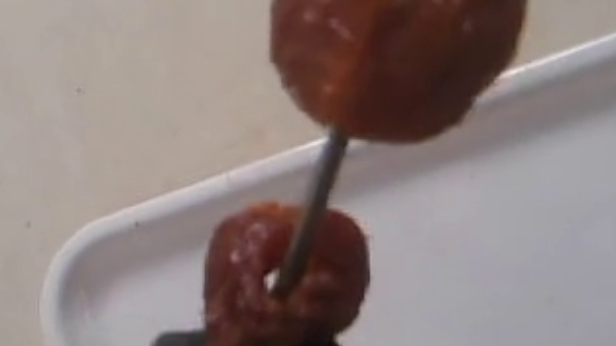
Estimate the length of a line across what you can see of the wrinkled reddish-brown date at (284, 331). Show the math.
Actual size ≈ 1.6 cm
Edge pixels: (207, 331), (341, 331)
Size in the image = 341 - 207 = 134 px
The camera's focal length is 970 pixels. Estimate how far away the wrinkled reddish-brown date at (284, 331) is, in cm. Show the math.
Depth = focal length × actual size / size in the image = 970 × 1.6 / 134 = 11.6 cm
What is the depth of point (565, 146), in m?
0.28
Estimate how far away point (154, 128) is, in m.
0.32
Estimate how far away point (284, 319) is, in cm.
11.2
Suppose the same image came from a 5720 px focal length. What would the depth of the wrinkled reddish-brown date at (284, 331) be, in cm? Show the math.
Depth = focal length × actual size / size in the image = 5720 × 1.6 / 134 = 68.3 cm
